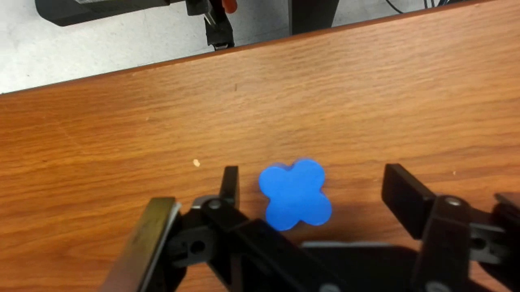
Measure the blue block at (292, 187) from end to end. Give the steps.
Actual size ≈ 3.3 cm
Endpoints: (288, 165), (300, 221)
Size in the image = √((300 − 288)² + (221 − 165)²) = 57 px
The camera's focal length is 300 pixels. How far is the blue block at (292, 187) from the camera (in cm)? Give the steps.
Depth = focal length × actual size / size in the image = 300 × 3.3 / 57 = 17.4 cm
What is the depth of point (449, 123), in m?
0.197
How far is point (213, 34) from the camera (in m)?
0.312
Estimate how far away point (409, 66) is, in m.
0.199
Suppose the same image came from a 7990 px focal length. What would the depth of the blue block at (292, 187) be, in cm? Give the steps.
Depth = focal length × actual size / size in the image = 7990 × 3.3 / 57 = 462.6 cm
